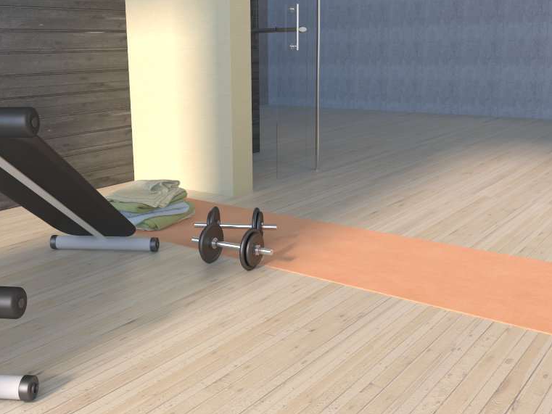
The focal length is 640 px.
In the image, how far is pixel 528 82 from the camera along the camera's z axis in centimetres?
782

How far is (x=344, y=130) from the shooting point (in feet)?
22.6

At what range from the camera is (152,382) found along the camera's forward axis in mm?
1767

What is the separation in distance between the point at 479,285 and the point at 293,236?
3.06 ft

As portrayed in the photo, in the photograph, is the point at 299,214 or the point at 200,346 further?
the point at 299,214

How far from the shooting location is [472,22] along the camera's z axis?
8.04 metres

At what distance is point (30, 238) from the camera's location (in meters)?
3.09

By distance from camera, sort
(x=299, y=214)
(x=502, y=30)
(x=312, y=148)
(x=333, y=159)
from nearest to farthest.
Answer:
(x=299, y=214)
(x=312, y=148)
(x=333, y=159)
(x=502, y=30)

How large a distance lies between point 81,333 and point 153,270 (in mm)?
613

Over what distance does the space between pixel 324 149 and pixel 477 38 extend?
11.6ft

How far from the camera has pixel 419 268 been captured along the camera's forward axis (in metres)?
2.66

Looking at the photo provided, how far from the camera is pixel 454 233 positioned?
3160 mm

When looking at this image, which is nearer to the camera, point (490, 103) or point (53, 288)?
point (53, 288)

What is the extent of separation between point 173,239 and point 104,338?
1.06 m

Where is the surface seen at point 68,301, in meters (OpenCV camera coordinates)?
(-0.76, 0.34, 2.32)

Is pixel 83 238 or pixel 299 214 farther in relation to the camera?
pixel 299 214

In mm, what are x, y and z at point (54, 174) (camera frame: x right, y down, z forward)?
(-715, -105, 2044)

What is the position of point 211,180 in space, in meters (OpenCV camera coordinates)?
(-0.40, -0.16, 4.00)

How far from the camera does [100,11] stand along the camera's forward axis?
3975 mm

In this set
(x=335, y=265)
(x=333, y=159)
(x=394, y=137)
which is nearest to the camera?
(x=335, y=265)

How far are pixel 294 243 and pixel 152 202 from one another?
2.46ft

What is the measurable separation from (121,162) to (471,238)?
7.72 ft

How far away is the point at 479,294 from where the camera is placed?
2.39 m
